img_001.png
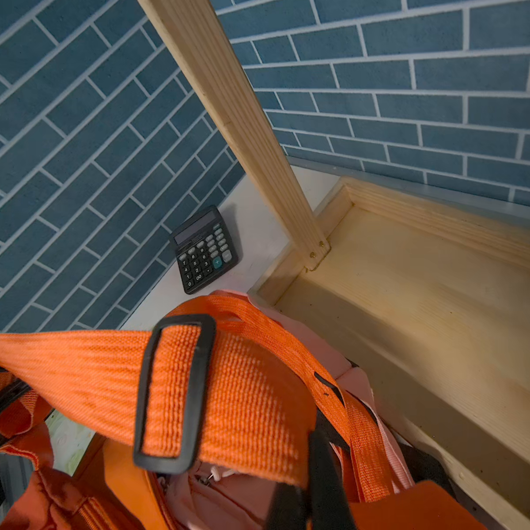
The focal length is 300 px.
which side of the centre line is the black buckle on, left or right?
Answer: left
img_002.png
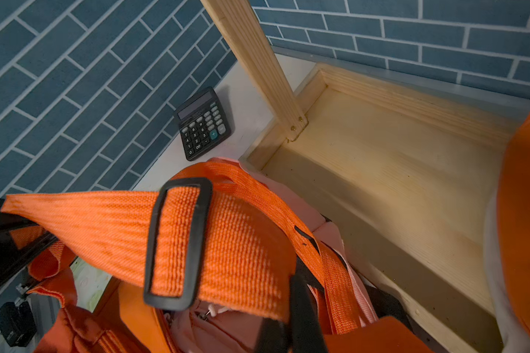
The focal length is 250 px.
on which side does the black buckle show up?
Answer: left
